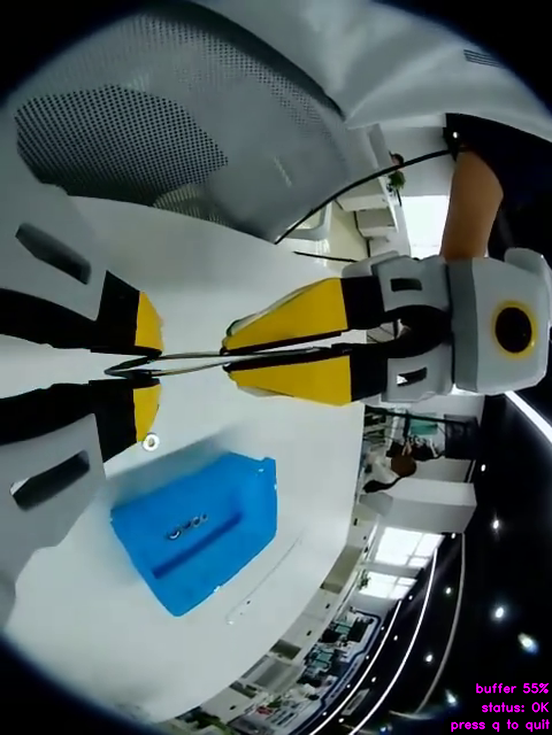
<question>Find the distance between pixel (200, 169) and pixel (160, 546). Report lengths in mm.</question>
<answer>It comes to 361 mm.</answer>
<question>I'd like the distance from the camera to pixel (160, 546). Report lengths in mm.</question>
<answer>172 mm, roughly.</answer>
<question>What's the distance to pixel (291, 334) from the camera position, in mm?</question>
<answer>Depth: 86 mm.</answer>
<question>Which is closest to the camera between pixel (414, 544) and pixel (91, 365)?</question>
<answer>Should be pixel (91, 365).</answer>
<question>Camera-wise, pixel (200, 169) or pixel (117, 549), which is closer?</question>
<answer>Pixel (117, 549) is closer.</answer>
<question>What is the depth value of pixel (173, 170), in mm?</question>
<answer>I'd estimate 151 mm.</answer>
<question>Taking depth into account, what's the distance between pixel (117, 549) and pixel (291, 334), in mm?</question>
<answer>About 226 mm, straight-line.</answer>
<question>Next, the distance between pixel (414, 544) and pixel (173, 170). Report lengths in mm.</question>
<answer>It comes to 6151 mm.</answer>
